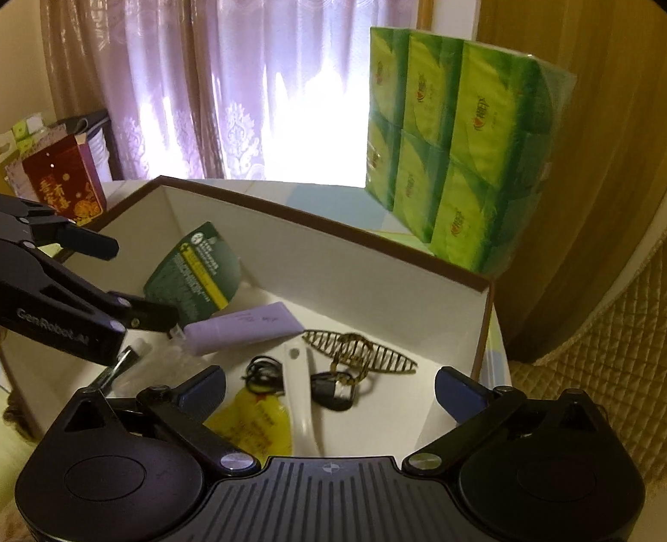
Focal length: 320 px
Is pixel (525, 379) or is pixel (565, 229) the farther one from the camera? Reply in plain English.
Pixel (525, 379) is deeper.
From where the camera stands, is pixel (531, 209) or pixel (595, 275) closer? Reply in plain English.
Pretty sure it's pixel (531, 209).
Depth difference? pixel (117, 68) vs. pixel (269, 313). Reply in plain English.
Close to 69.3 cm.
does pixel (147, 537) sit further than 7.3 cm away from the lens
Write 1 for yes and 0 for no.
0
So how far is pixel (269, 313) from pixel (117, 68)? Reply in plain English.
My estimate is 150.3 cm.
